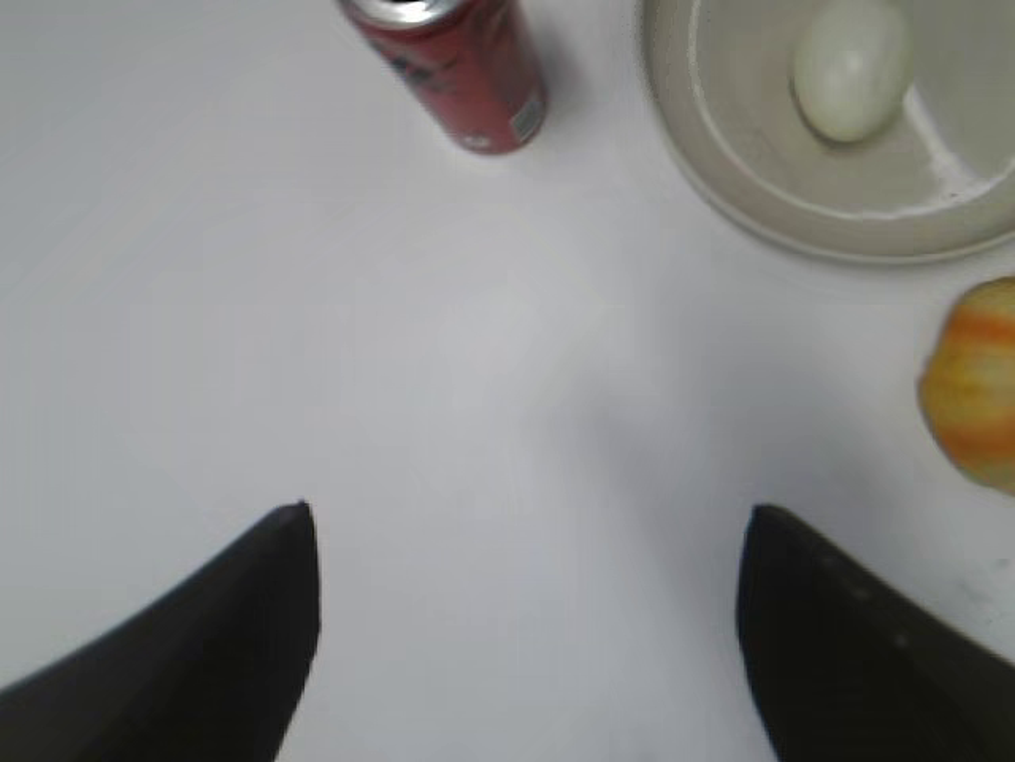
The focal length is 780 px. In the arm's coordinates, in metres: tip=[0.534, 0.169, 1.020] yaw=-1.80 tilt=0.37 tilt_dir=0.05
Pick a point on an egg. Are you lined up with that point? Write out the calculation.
Egg: pixel (854, 54)
Where the gripper would land: (571, 417)
Error right in the image: about 0.116 m
Error up in the image: about 0.158 m
Image right, in the arm's axes = (cos(yaw), sin(yaw)) = (cos(-1.80), sin(-1.80)) = (-0.227, -0.974)
Image up, in the arm's axes = (-sin(yaw), cos(yaw)) = (0.974, -0.227)
Move = error right * image right + error up * image up = 0.116 * (-0.227, -0.974) + 0.158 * (0.974, -0.227) = (0.128, -0.149) m
New position = tip + move = (0.534, 0.169) + (0.128, -0.149) = (0.662, 0.020) m
Length of the move = sqrt(0.128^2 + (-0.149)^2) = 0.196 m
Lined up (within 0.02 m)? 0.196 >= 0.02, so no
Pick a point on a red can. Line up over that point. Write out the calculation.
Red can: pixel (463, 54)
Where the gripper would land: (571, 417)
Error right in the image: about -0.035 m
Error up in the image: about 0.134 m
Image right, in the arm's axes = (cos(yaw), sin(yaw)) = (cos(-1.80), sin(-1.80)) = (-0.227, -0.974)
Image up, in the arm's axes = (-sin(yaw), cos(yaw)) = (0.974, -0.227)
Move = error right * image right + error up * image up = -0.035 * (-0.227, -0.974) + 0.134 * (0.974, -0.227) = (0.138, 0.004) m
New position = tip + move = (0.534, 0.169) + (0.138, 0.004) = (0.672, 0.173) m
Length of the move = sqrt(0.138^2 + 0.004^2) = 0.138 m
Already lined up (within 0.02 m)? 0.138 >= 0.02, so no
